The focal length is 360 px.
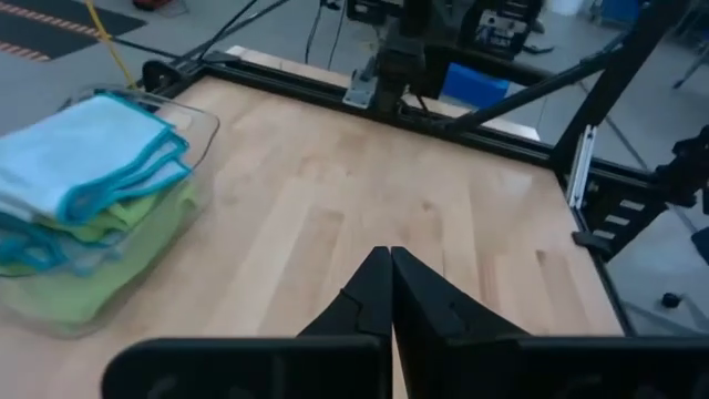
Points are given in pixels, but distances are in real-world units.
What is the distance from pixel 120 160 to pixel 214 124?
4.95 inches

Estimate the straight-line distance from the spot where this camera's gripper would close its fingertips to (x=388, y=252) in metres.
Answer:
0.010

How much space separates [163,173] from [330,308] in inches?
14.70

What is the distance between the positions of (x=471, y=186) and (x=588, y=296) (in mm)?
233

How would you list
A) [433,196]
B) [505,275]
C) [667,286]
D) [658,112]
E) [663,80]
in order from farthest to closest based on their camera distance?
[663,80], [658,112], [667,286], [433,196], [505,275]

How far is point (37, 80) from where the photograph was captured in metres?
1.977

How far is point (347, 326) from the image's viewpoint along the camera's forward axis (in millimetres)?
61

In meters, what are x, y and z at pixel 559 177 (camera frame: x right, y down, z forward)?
(0.394, -0.048, 0.693)

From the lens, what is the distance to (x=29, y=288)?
297mm

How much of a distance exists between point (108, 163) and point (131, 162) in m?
0.021

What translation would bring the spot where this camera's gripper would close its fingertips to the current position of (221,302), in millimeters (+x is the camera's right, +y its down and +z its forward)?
(-148, 81, 252)

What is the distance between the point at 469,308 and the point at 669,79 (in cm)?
610.6

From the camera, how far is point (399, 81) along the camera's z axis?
0.668 m

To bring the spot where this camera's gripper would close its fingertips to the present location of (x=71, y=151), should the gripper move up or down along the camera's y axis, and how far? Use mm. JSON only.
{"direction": "up", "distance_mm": 68}

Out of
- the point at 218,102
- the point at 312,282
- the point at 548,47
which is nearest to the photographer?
the point at 312,282

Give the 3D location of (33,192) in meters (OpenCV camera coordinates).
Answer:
(-0.253, -0.008, 0.277)

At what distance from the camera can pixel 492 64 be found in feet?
3.330

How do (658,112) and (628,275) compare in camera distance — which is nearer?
(628,275)

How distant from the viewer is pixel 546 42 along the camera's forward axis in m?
1.224

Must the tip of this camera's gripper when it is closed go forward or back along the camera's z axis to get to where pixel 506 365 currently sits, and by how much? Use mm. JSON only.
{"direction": "back", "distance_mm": 70}

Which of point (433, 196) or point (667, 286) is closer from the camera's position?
point (433, 196)

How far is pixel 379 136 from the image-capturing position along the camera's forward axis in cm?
66.9

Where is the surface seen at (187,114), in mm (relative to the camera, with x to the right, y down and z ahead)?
(-209, -108, 440)

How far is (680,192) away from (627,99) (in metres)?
3.945

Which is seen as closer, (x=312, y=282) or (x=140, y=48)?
(x=312, y=282)

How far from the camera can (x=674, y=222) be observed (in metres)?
2.150

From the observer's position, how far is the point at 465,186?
23.80 inches
